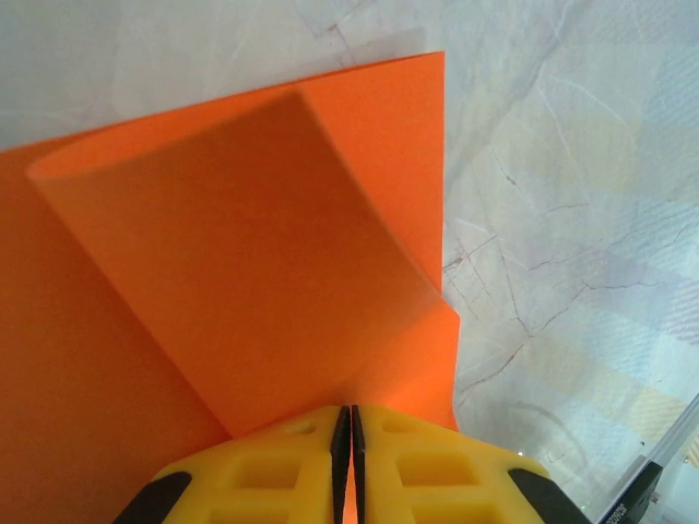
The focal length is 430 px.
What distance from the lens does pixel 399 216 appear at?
0.079 meters

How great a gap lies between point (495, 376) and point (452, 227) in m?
0.062

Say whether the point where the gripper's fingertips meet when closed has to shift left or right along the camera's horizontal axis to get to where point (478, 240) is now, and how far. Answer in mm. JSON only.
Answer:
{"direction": "right", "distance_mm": 32}

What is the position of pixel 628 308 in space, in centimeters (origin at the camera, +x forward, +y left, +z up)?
(19.6, -13.2, -2.1)

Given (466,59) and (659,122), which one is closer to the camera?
(466,59)

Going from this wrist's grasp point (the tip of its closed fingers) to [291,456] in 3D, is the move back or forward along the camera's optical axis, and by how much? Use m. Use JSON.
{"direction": "back", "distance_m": 0.024}

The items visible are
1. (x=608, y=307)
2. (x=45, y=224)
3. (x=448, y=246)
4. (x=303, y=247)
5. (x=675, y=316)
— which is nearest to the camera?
(x=45, y=224)

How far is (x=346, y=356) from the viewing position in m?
0.083

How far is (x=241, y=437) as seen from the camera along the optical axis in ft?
0.241

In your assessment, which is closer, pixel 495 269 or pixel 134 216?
pixel 134 216

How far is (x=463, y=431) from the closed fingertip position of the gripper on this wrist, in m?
0.056

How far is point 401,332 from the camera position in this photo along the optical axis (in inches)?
3.59

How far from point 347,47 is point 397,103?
1.2cm

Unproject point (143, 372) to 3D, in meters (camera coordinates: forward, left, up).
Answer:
(0.060, 0.028, -0.015)

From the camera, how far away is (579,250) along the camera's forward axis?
140 mm

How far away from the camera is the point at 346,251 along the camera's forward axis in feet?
0.240

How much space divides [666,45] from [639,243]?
78 millimetres

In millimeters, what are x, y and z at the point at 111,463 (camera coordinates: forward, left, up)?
(62, 34, -29)

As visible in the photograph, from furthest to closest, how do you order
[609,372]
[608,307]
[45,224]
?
[609,372]
[608,307]
[45,224]

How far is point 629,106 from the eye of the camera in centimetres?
12.8

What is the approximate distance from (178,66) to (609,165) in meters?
0.132

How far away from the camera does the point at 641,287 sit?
197 millimetres

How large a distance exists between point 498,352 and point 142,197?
110 millimetres

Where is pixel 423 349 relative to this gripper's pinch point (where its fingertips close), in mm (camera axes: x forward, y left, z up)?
(7, -18, 15)

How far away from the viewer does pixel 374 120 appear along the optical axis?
0.068 m
